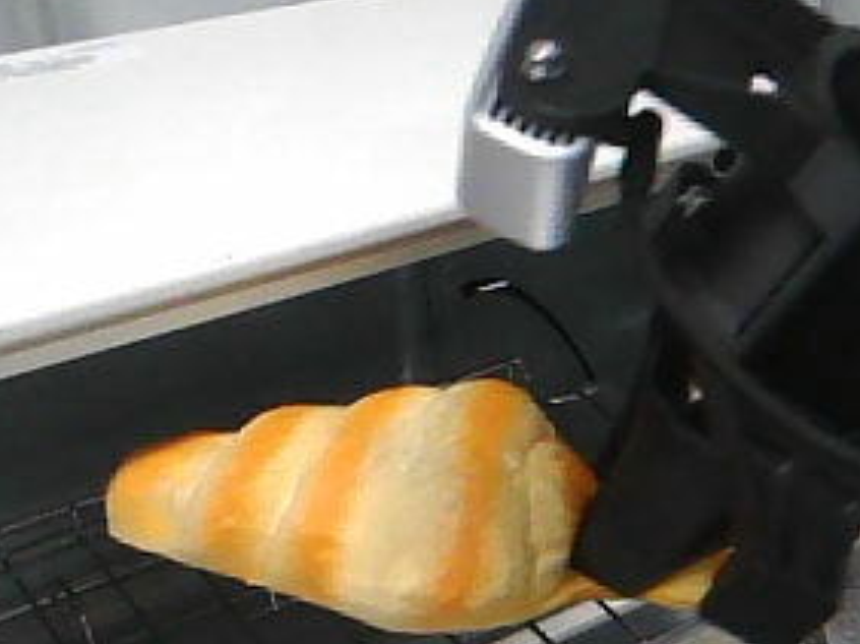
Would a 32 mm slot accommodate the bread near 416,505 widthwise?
nope
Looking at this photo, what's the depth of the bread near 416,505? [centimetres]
33.9 cm
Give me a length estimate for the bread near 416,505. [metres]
0.117 m
